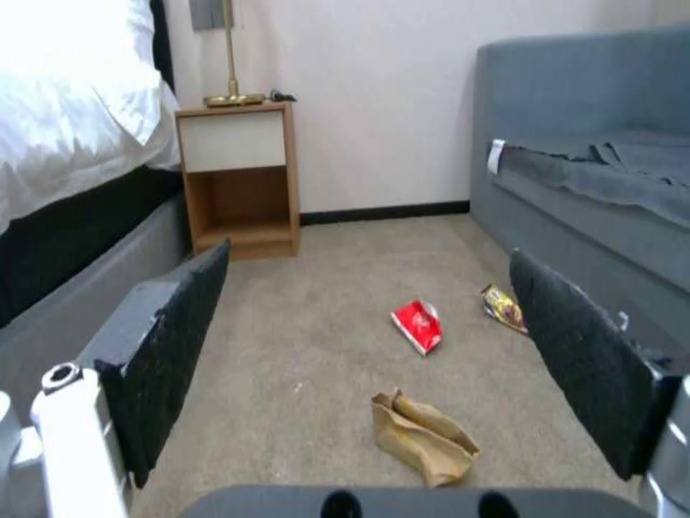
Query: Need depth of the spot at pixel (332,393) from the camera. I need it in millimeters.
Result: 774
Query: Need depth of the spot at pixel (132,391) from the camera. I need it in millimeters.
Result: 87
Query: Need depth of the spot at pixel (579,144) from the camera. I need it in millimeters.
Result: 987
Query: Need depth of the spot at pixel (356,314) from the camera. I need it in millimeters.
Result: 1038
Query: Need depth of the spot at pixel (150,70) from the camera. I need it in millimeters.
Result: 1027
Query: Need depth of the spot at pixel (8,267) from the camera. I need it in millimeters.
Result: 666
